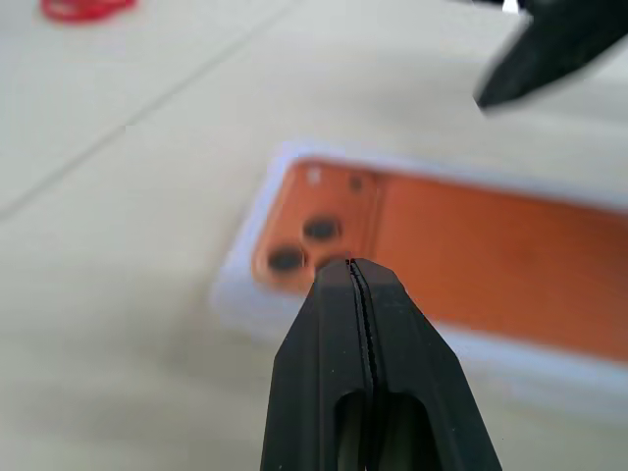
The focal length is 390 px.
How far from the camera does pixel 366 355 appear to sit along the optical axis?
0.201ft

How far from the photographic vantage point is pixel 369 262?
88mm

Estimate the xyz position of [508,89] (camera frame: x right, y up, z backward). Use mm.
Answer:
(80, 60, -156)

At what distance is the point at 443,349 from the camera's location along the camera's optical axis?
6.5 cm

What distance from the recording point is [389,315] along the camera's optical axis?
0.225 ft

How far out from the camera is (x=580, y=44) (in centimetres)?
14.5

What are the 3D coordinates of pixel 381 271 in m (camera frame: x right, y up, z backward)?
(0.014, -0.007, -0.082)

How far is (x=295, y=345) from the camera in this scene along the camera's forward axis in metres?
0.066

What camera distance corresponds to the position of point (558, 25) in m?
0.147

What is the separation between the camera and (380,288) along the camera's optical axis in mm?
75

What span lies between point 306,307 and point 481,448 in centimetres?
3.6

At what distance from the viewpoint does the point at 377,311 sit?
69 mm

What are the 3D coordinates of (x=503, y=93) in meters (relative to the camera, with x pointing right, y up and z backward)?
(0.078, 0.059, -0.157)
